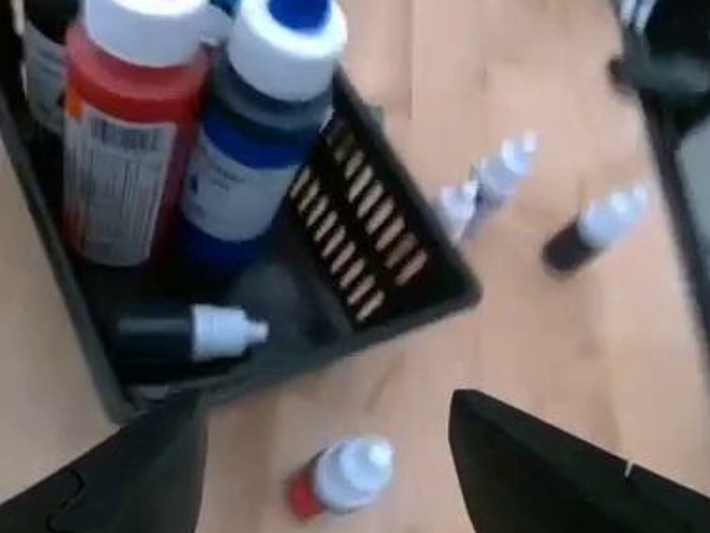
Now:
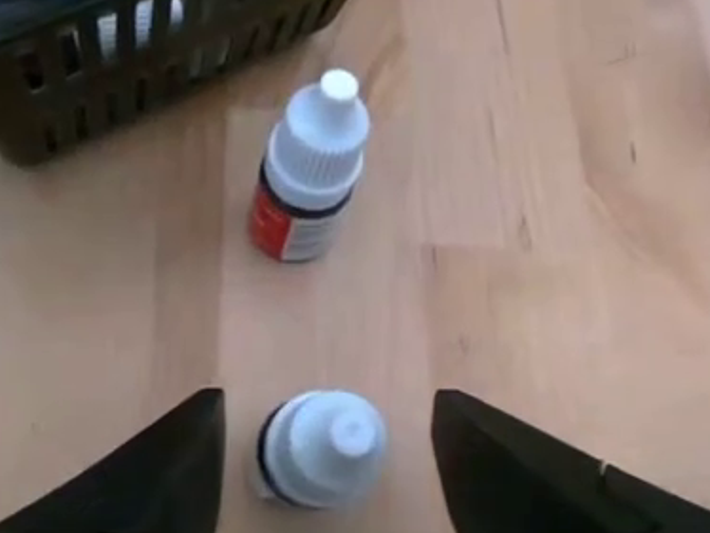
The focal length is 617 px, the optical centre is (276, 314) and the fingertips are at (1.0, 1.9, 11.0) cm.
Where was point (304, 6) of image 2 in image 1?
[344, 351]
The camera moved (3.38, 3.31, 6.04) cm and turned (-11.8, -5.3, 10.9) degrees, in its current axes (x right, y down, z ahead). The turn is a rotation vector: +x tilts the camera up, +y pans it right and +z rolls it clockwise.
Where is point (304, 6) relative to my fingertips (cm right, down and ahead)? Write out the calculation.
Same point in image 1: (344, 351)
Lens distortion: small
With the camera's turn undone = (344, 351) rotated by (11.8, 5.3, -10.9) degrees = (397, 204)
Shift in y = 204 - 6 = 198 px
Pixels from centre = 204 - 314 = -110 px
Depth = (focal length × move down - pixels from centre × move ahead) / shift = (617 × 3.31 - (-110) × 6.04) / 198 = (2042.27 - (-664.4)) / 198 = 2706.67 / 198 = 13.7 cm
Right of the camera = (x - centre x) × depth / focal length = (304 - 276) × 13.7 / 617 = 0.6 cm
Down from the camera = (y - centre y) × depth / focal length = (6 - 314) × 13.7 / 617 = -6.8 cm
From the fingertips = (right, down, depth) - fingertips = (0.6, -6.8, 13.7) - (1.0, 1.9, 11.0) = (-0.4, -8.7, 2.7) cm
Between the fingers? no
